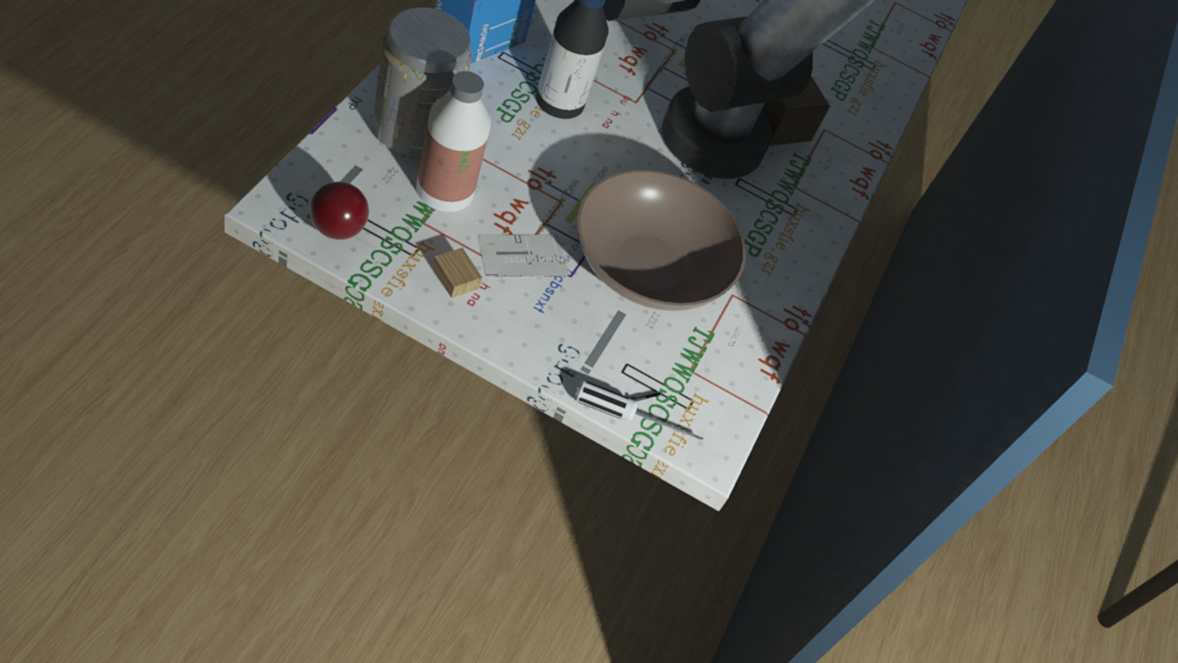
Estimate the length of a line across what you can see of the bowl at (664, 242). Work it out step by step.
Physical size ≈ 17.8 cm
Edges: (582, 202), (737, 279)
Apparent size = √((737 − 582)² + (279 − 202)²) = 173 px
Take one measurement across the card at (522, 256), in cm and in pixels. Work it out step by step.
Physical size ≈ 8.4 cm
Edges: (482, 256), (563, 256)
Apparent size = 563 − 482 = 81 px
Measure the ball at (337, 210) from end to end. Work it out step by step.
Physical size ≈ 5.5 cm
Edges: (310, 210), (368, 210)
Apparent size = 368 − 310 = 58 px
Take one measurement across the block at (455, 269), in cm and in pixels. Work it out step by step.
Physical size ≈ 4.5 cm
Edges: (445, 253), (469, 291)
Apparent size = √((469 − 445)² + (291 − 253)²) = 45 px
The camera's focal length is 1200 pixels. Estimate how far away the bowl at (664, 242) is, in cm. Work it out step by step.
Depth = focal length × physical size ÷ apparent size = 1200 × 17.8 ÷ 173 = 123.5 cm
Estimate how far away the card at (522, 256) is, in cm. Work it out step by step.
Depth = focal length × physical size ÷ apparent size = 1200 × 8.4 ÷ 81 = 124.4 cm
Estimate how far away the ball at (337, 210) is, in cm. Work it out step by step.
Depth = focal length × physical size ÷ apparent size = 1200 × 5.5 ÷ 58 = 113.8 cm
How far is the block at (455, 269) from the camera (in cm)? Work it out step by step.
Depth = focal length × physical size ÷ apparent size = 1200 × 4.5 ÷ 45 = 120.0 cm
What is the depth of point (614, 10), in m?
1.31
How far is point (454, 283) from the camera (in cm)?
116.1
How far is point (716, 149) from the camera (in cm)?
133.7
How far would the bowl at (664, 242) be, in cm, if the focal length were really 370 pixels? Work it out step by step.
Depth = focal length × physical size ÷ apparent size = 370 × 17.8 ÷ 173 = 38.1 cm
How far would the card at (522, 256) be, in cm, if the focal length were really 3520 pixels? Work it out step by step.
Depth = focal length × physical size ÷ apparent size = 3520 × 8.4 ÷ 81 = 365.0 cm
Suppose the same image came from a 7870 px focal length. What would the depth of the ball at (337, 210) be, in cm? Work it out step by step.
Depth = focal length × physical size ÷ apparent size = 7870 × 5.5 ÷ 58 = 746.3 cm
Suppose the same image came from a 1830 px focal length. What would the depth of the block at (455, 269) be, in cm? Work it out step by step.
Depth = focal length × physical size ÷ apparent size = 1830 × 4.5 ÷ 45 = 183.0 cm
